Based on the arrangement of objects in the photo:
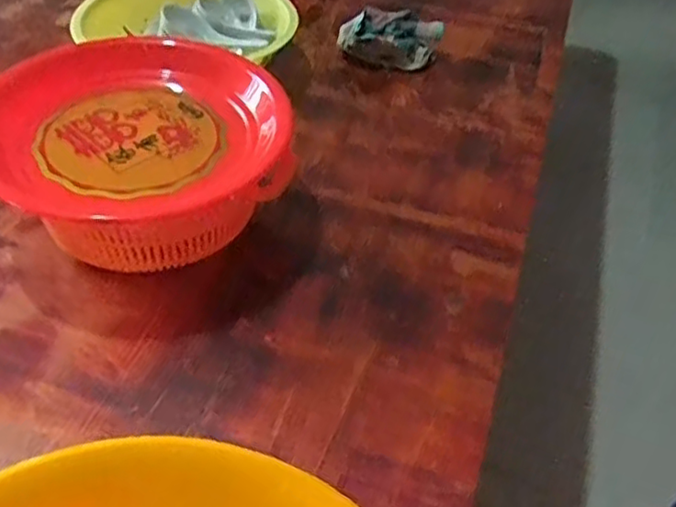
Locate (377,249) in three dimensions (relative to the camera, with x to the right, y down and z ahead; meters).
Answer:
(0.035, -0.004, 0.574)

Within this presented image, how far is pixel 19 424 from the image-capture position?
17.68 inches

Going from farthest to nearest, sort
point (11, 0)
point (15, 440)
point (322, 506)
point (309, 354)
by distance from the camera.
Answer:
1. point (11, 0)
2. point (309, 354)
3. point (15, 440)
4. point (322, 506)

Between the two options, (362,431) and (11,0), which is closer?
(362,431)

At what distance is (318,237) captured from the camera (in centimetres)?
59.0

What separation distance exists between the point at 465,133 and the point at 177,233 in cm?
33.9

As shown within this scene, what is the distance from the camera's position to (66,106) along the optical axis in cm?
57.4

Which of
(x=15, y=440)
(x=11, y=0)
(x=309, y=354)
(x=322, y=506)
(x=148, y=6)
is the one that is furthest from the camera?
(x=11, y=0)

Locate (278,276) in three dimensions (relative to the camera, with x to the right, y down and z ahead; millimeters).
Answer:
(-50, 19, 557)

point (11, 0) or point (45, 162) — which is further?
point (11, 0)

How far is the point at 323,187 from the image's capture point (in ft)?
2.09

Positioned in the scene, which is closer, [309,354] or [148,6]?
[309,354]

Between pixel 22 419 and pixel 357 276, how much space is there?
10.65 inches

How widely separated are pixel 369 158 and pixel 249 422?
0.32 meters

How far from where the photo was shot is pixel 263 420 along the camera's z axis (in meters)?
0.46

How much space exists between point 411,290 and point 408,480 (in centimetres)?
16.8

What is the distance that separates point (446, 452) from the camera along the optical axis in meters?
0.45

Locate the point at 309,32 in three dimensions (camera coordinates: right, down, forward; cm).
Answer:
(-3.8, -29.4, 88.0)

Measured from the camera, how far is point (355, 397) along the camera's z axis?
47.3cm

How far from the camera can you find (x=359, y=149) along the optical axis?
680mm

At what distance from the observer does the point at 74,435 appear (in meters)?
0.45

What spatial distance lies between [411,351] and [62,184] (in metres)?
0.30

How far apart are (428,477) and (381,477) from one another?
31 millimetres
